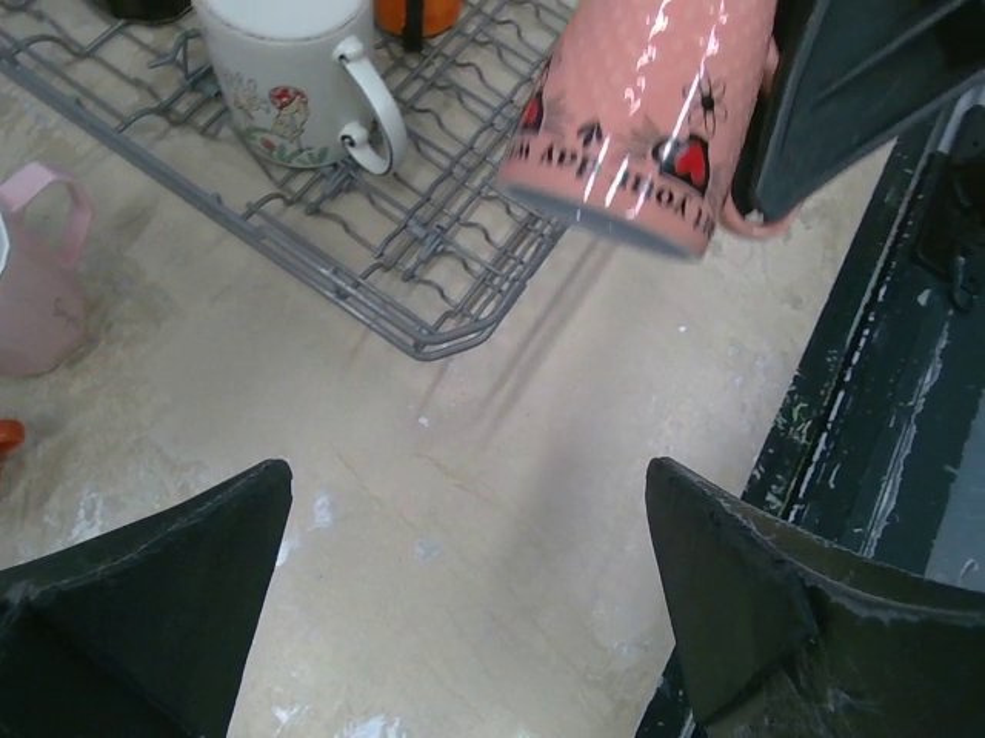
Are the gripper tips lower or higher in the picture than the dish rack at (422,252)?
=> lower
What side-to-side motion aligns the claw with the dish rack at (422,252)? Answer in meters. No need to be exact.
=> 0.04 m to the left
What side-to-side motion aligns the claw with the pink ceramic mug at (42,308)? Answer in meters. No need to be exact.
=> 0.23 m to the left
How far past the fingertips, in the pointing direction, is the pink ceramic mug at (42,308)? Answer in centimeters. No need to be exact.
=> around 16 cm
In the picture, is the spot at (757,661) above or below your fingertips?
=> below
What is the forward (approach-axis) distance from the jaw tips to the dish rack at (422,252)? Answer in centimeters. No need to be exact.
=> around 27 cm
